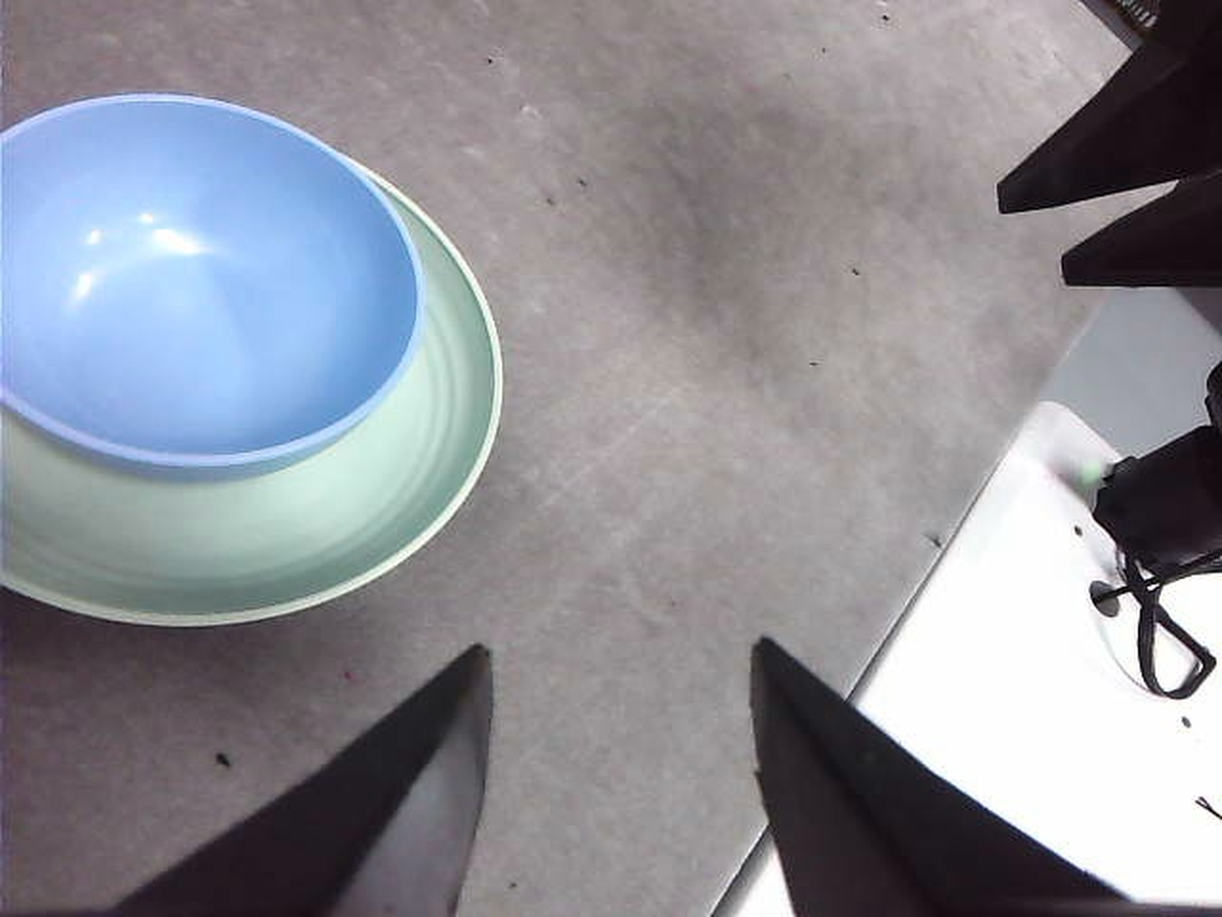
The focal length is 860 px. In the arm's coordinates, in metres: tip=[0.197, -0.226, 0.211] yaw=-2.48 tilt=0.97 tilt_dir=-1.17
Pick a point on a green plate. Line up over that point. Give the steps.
Green plate: pixel (411, 478)
Spot straight below the gripper: (419, 857)
Gap right in the picture ≈ -0.023 m
Gap up in the picture ≈ 0.114 m
Picture right, in the arm's axes = (cos(yaw), sin(yaw)) = (cos(-2.48), sin(-2.48)) = (-0.789, -0.614)
Picture up, in the arm's axes = (-sin(yaw), cos(yaw)) = (0.614, -0.789)
Move = gap right · picture right + gap up · picture up = -0.023 · (-0.789, -0.614) + 0.114 · (0.614, -0.789) = (0.088, -0.076) m
Goal = tip + move = (0.197, -0.226) + (0.088, -0.076) = (0.285, -0.302) m
Length of the move = √(0.088² + (-0.076)²) = 0.116 m
Lined up to begin with (within 0.02 m)? 0.116 ≥ 0.02, so no
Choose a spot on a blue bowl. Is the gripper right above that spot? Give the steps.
Blue bowl: pixel (193, 277)
Spot straight below the gripper: (419, 857)
Gap right in the picture ≈ -0.103 m
Gap up in the picture ≈ 0.169 m
Picture right, in the arm's axes = (cos(yaw), sin(yaw)) = (cos(-2.48), sin(-2.48)) = (-0.789, -0.614)
Picture up, in the arm's axes = (-sin(yaw), cos(yaw)) = (0.614, -0.789)
Move = gap right · picture right + gap up · picture up = -0.103 · (-0.789, -0.614) + 0.169 · (0.614, -0.789) = (0.185, -0.070) m
Goal = tip + move = (0.197, -0.226) + (0.185, -0.070) = (0.382, -0.296) m
Length of the move = √(0.185² + (-0.070)²) = 0.198 m
Lined up (within 0.02 m)? 0.198 ≥ 0.02, so no
